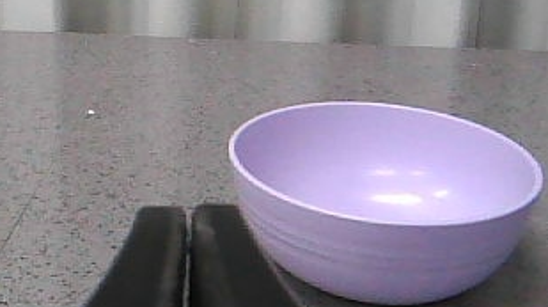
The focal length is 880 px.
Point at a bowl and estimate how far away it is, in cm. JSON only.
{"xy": [387, 203], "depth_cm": 43.7}
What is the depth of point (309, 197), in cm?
43.5
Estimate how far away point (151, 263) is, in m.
0.098
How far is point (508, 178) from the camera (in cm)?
39.8
